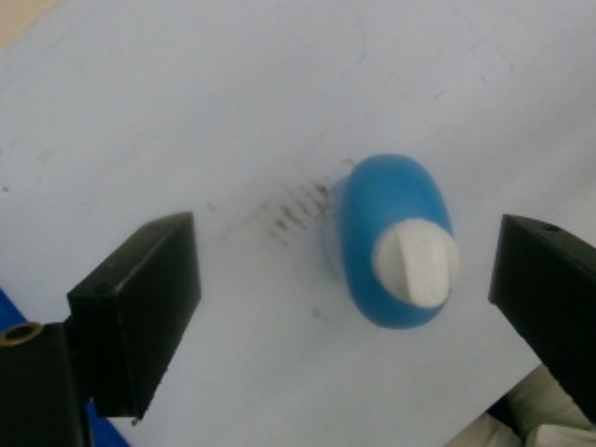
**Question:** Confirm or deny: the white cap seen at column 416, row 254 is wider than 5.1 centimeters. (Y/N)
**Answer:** N

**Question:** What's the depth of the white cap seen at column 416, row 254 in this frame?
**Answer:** roughly 0.151 meters

